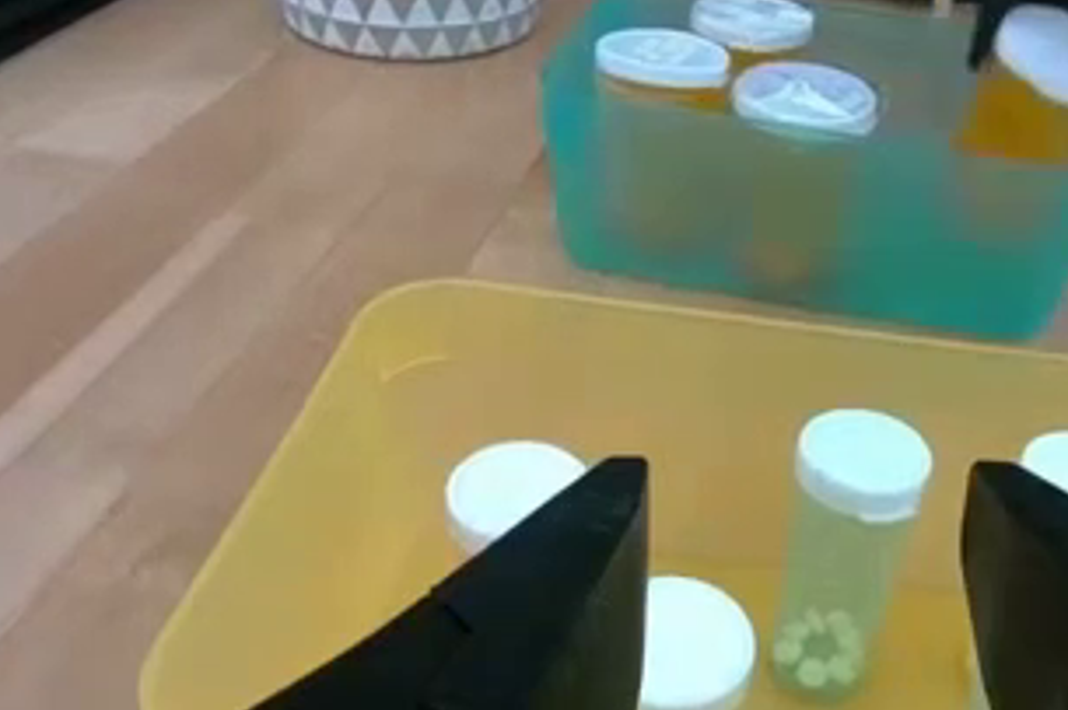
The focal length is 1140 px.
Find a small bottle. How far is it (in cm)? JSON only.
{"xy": [863, 452], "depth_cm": 22.7}
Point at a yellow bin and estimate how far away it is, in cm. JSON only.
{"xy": [474, 365], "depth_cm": 26.3}
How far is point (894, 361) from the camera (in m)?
0.257
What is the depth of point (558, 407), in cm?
26.8
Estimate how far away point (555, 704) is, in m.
0.068
